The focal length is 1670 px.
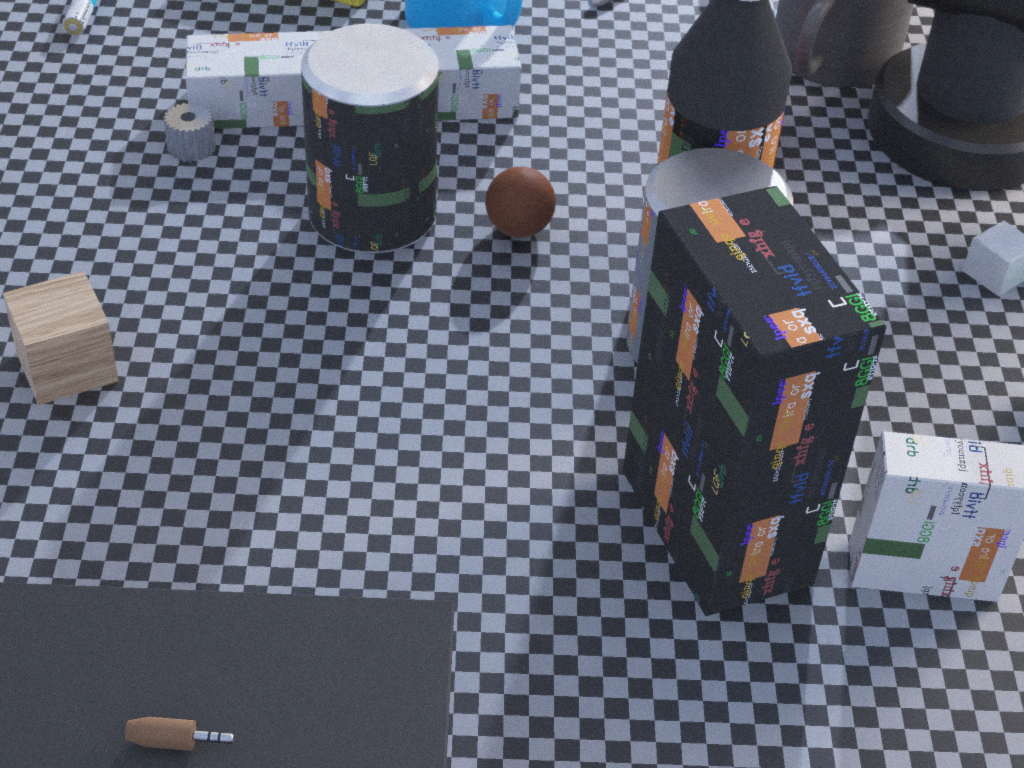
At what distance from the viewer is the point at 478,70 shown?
101.9 cm

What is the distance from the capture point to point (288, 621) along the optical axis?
619 millimetres

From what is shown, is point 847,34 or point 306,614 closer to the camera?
point 306,614

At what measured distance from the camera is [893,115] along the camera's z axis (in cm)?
101.5

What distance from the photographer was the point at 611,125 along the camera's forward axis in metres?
1.05

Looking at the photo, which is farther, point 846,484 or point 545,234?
point 545,234

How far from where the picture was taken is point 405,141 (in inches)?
35.34

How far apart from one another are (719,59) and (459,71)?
231 mm

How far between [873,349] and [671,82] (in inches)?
9.32

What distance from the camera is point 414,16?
110.3cm

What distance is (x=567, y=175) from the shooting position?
1010mm

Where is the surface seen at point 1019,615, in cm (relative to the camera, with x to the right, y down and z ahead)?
(24.0, 11.0, 78.9)

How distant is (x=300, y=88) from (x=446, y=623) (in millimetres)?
485

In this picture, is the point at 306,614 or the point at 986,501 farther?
the point at 986,501

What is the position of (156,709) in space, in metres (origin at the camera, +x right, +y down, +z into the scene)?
(-0.126, 0.115, 0.590)

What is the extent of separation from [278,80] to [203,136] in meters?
0.06

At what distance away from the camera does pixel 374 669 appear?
0.61m
